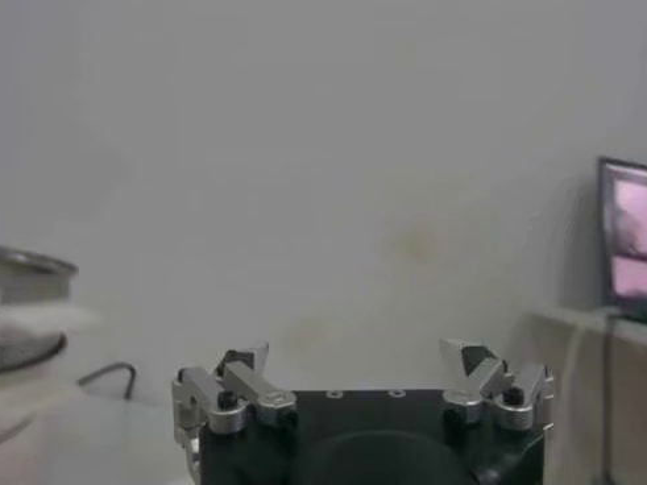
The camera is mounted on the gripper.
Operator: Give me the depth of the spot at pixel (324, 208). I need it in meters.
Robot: 0.711 m
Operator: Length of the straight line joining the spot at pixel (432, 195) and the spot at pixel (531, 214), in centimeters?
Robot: 17.2 cm
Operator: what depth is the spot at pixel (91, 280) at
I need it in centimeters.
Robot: 69.6 cm
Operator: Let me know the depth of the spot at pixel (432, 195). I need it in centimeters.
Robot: 71.8 cm
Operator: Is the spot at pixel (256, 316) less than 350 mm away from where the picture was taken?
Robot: nope
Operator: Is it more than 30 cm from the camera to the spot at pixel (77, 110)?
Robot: yep
